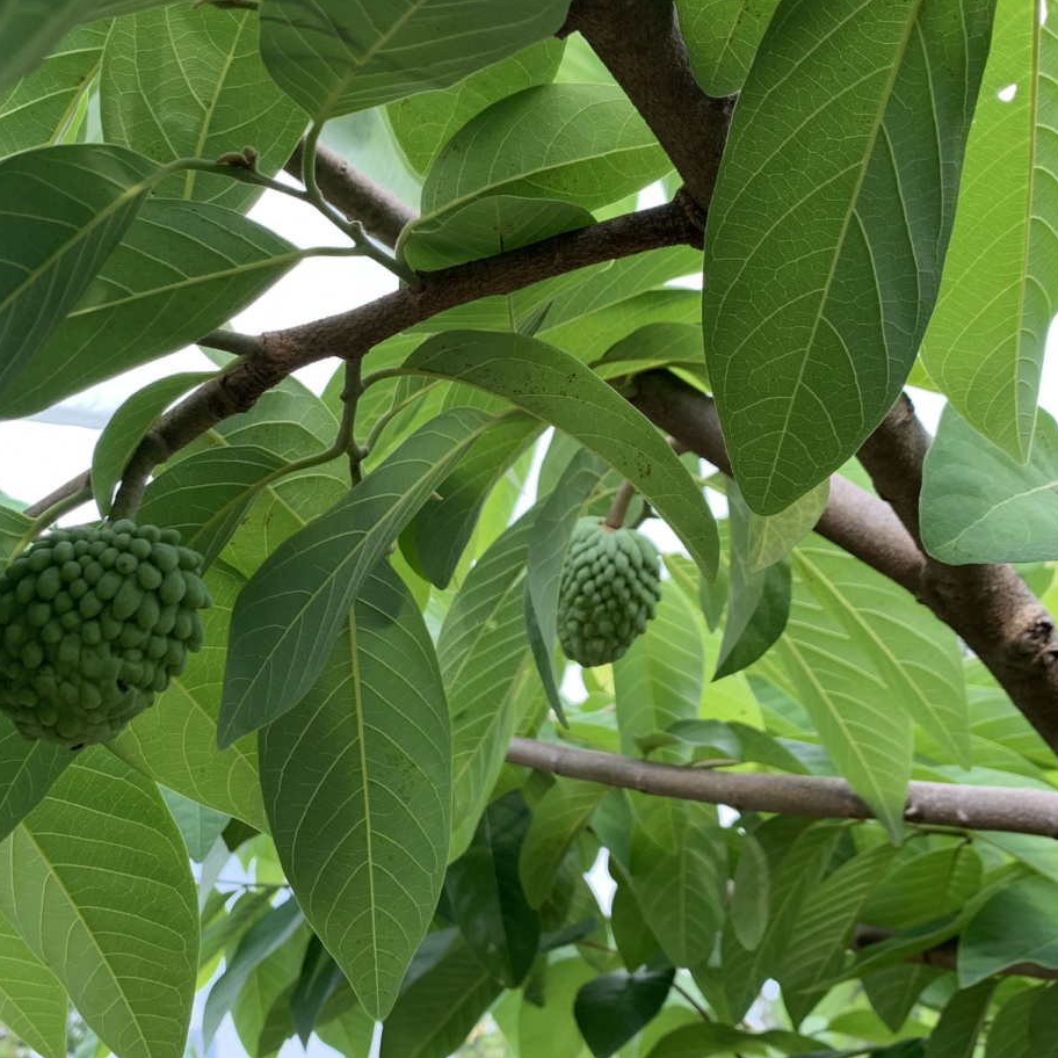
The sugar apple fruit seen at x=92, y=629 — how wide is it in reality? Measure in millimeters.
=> A grasp on the sugar apple fruit seen at x=92, y=629 requires a jaw opening of about 57 mm.
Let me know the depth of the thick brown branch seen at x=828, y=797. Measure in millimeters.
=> The distance from the camera to the thick brown branch seen at x=828, y=797 is 813 mm.
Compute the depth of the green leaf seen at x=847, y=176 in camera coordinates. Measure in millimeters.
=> The camera is separated from the green leaf seen at x=847, y=176 by 434 mm.
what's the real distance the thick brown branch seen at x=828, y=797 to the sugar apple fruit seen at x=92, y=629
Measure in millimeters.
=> The estimated distance from the sugar apple fruit seen at x=92, y=629 to the thick brown branch seen at x=828, y=797 is 440 mm.
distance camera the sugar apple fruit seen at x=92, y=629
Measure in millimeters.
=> The camera sees the sugar apple fruit seen at x=92, y=629 at a depth of 453 mm.
